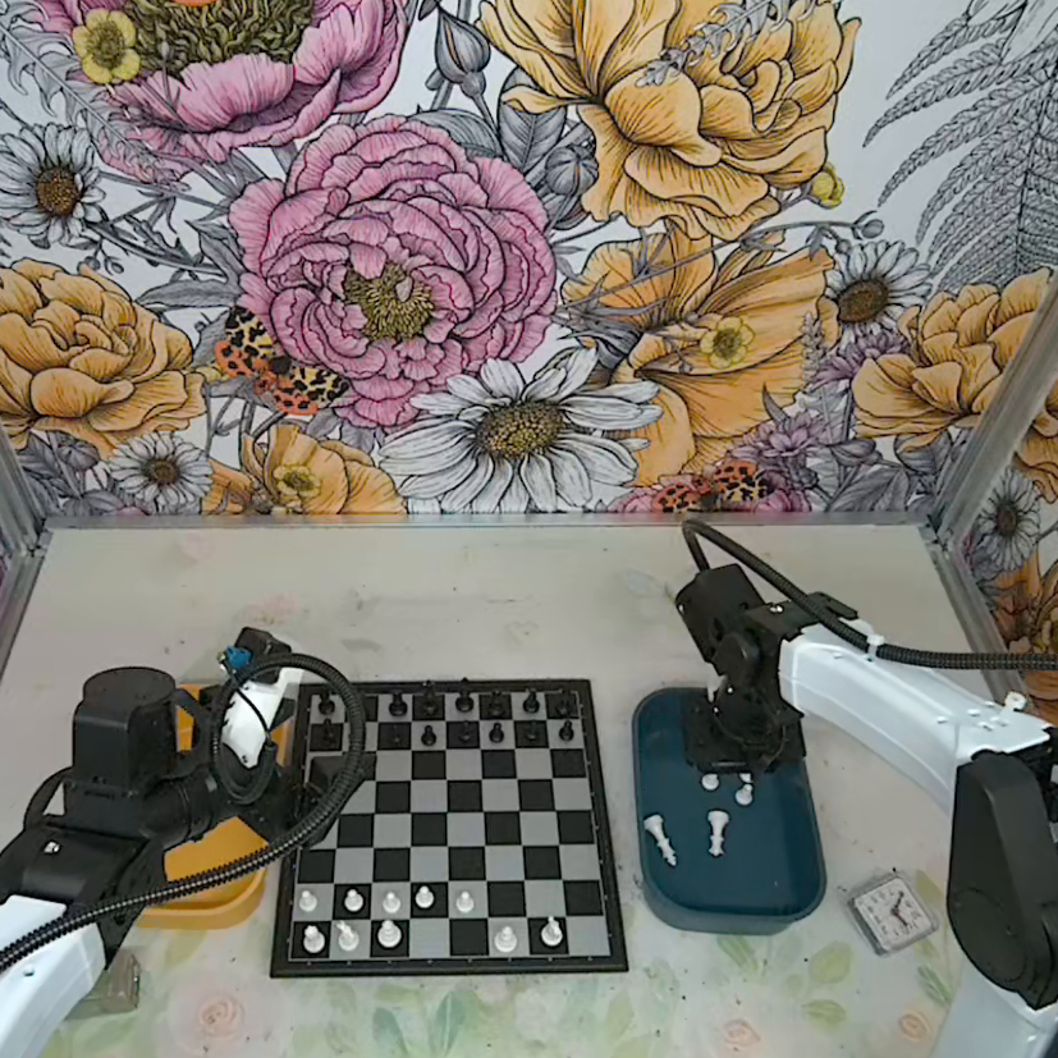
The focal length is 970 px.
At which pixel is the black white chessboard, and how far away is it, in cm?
(475, 842), 93.6 cm
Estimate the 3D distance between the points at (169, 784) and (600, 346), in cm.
69.2
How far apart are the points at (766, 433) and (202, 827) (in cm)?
83.9
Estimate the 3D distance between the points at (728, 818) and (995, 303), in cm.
62.9
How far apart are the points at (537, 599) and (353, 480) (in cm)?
28.2
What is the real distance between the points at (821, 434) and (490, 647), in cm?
48.5
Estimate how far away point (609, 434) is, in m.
1.180
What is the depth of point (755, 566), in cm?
70.1
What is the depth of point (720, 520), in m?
1.299
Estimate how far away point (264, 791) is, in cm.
63.3
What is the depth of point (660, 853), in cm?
94.1
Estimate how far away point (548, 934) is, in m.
0.866
